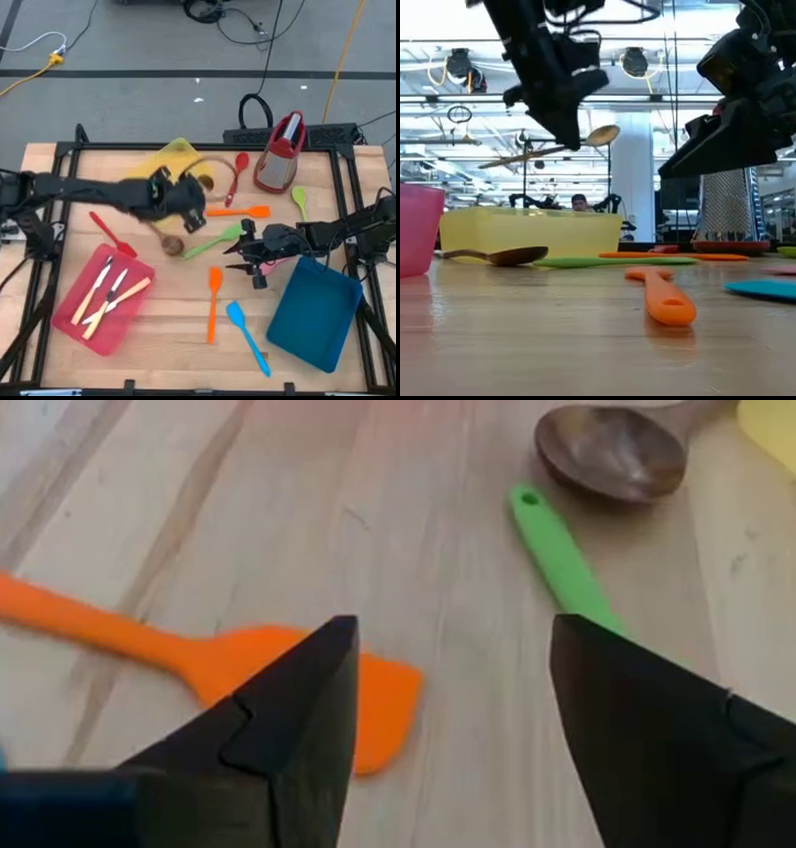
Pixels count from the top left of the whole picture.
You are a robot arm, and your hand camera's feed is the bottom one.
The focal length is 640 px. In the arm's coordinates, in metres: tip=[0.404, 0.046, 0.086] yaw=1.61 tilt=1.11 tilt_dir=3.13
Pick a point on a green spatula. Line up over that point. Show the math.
Green spatula: pixel (559, 557)
Where the gripper would land: (399, 819)
Error right in the image: about 0.055 m
Error up in the image: about 0.087 m
Image right, in the arm's axes = (cos(yaw), sin(yaw)) = (cos(1.61), sin(1.61)) = (-0.039, 0.999)
Image up, in the arm's axes = (-sin(yaw), cos(yaw)) = (-0.999, -0.039)
Move = error right * image right + error up * image up = 0.055 * (-0.039, 0.999) + 0.087 * (-0.999, -0.039) = (-0.089, 0.052) m
New position = tip + move = (0.404, 0.046) + (-0.089, 0.052) = (0.315, 0.098) m
Length of the move = sqrt((-0.089)^2 + 0.052^2) = 0.103 m
Lined up to begin with (within 0.02 m)? 0.103 >= 0.02, so no
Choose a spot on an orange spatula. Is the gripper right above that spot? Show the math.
Orange spatula: pixel (52, 617)
Where the gripper would land: (399, 819)
Error right in the image: about -0.106 m
Error up in the image: about 0.050 m
Image right, in the arm's axes = (cos(yaw), sin(yaw)) = (cos(1.61), sin(1.61)) = (-0.039, 0.999)
Image up, in the arm's axes = (-sin(yaw), cos(yaw)) = (-0.999, -0.039)
Move = error right * image right + error up * image up = -0.106 * (-0.039, 0.999) + 0.050 * (-0.999, -0.039) = (-0.046, -0.108) m
New position = tip + move = (0.404, 0.046) + (-0.046, -0.108) = (0.358, -0.062) m
Length of the move = sqrt((-0.046)^2 + (-0.108)^2) = 0.117 m
Lined up (within 0.02 m)? 0.117 >= 0.02, so no
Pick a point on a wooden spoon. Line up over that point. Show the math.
Wooden spoon: pixel (615, 448)
Where the gripper would land: (399, 819)
Error right in the image: about 0.086 m
Error up in the image: about 0.140 m
Image right, in the arm's axes = (cos(yaw), sin(yaw)) = (cos(1.61), sin(1.61)) = (-0.039, 0.999)
Image up, in the arm's axes = (-sin(yaw), cos(yaw)) = (-0.999, -0.039)
Move = error right * image right + error up * image up = 0.086 * (-0.039, 0.999) + 0.140 * (-0.999, -0.039) = (-0.143, 0.080) m
New position = tip + move = (0.404, 0.046) + (-0.143, 0.080) = (0.261, 0.126) m
Length of the move = sqrt((-0.143)^2 + 0.080^2) = 0.164 m
Lined up to begin with (within 0.02 m)? 0.164 >= 0.02, so no
